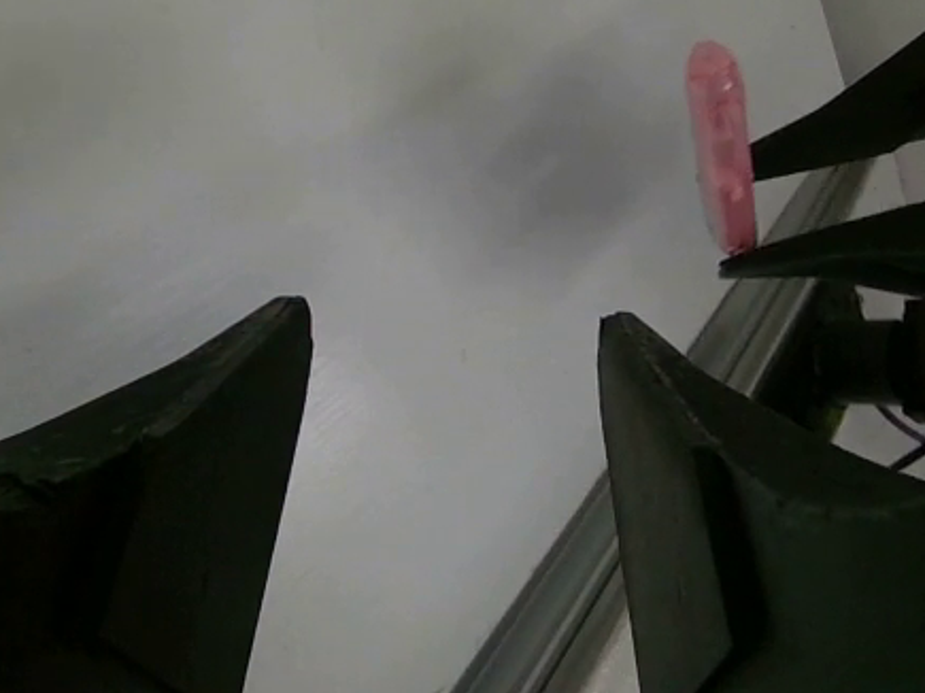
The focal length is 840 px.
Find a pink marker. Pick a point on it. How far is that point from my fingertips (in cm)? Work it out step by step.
Where the fingertips would meet: at (448, 322), depth ≈ 14.9 cm
Pink marker: at (717, 94), depth ≈ 20.8 cm
Ahead = object depth - fingertip depth = 20.8 - 14.9 = 5.9 cm
Right of the fingertips ≈ 6.4 cm
Down from the fingertips ≈ -5.0 cm
Straight-line distance = √(ahead² + right² + down²) = √(5.9² + 6.4² + (-5.0)²) = 10.0 cm
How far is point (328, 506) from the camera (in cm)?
30.9
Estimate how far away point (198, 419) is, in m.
0.095
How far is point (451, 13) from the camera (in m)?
0.385
